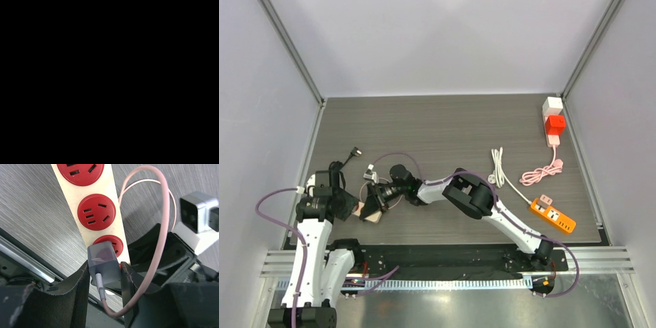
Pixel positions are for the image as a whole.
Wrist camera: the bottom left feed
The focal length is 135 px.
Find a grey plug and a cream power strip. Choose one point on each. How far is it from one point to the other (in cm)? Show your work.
Grey plug: pixel (103, 261), depth ≈ 12.1 cm
Cream power strip: pixel (68, 189), depth ≈ 11.2 cm
Gap in the image plane ≈ 6.7 cm
Depth gap = 12.1 − 11.2 = 0.9 cm
Straight-line distance = √(gap in the image plane² + depth gap²) = √(6.7² + 0.9²) = 6.8 cm
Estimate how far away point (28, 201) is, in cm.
19.4
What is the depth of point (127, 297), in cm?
9.8
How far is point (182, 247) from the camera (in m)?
0.147
